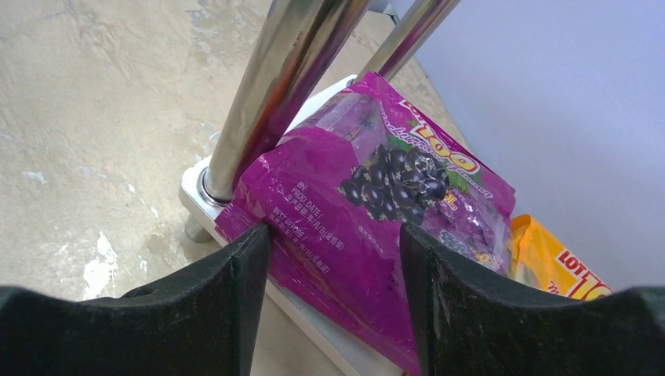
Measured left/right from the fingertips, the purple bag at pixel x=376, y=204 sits 0.8 in to the right.
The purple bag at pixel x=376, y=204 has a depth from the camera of 6.6 in.
